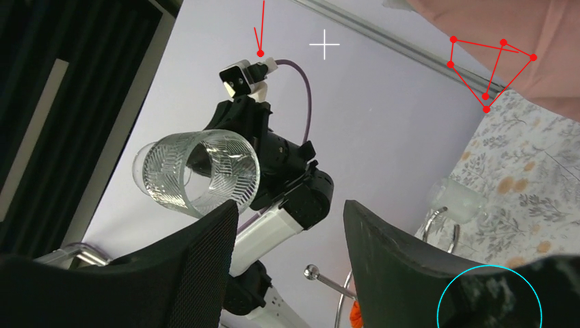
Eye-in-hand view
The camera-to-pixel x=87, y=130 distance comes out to 226.8 cm.
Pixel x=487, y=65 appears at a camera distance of 28.2 cm.
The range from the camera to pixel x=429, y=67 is 83.3 cm.
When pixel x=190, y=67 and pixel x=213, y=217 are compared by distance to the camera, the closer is pixel x=213, y=217.
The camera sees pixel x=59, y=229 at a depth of 250.0 cm.
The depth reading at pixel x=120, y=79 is 233.0 cm.
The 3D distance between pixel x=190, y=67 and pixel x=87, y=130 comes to 185.7 cm.
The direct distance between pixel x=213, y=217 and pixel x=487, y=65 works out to 30.0 cm.
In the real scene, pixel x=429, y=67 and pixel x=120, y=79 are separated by 234.3 cm, point to point.
